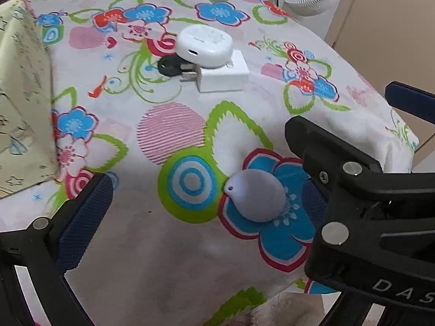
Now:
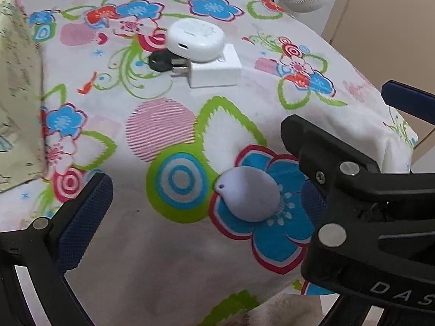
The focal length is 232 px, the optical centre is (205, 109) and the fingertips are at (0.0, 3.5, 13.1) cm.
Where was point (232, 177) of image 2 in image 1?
[240, 180]
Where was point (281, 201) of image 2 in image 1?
[287, 202]
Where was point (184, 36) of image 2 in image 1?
[193, 42]
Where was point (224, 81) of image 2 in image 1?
[232, 86]
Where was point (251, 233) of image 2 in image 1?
[258, 233]
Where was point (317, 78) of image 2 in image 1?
[321, 83]
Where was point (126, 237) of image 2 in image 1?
[138, 237]
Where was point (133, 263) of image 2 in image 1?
[145, 262]
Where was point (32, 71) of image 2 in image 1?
[43, 74]
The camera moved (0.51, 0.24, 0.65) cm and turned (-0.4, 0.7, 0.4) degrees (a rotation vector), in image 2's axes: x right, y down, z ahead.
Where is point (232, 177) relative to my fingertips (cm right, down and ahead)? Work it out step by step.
Same point in image 1: (240, 180)
Lens distortion: small
With the camera's turn undone = (240, 180) rotated by (0.4, -0.7, -0.4) degrees = (238, 178)
Disparity in x = 238 - 232 = 6 px, too small to triangulate
Estimated depth ≈ 15.1 cm
Right of the camera ≈ 1.8 cm
Down from the camera ≈ 4.6 cm
Offset = (right, down, depth) - fingertips = (1.8, 4.6, 15.1) - (0.0, 3.5, 13.1) = (1.8, 1.1, 2.0) cm
Between the fingers? no
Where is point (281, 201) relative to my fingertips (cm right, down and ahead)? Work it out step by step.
Same point in image 1: (287, 202)
Lens distortion: too large to triangulate
Estimated depth ≈ 14.9 cm
Right of the camera ≈ 5.4 cm
Down from the camera ≈ 6.5 cm
Offset = (right, down, depth) - fingertips = (5.4, 6.5, 14.9) - (0.0, 3.5, 13.1) = (5.4, 3.0, 1.8) cm
Between the fingers? no
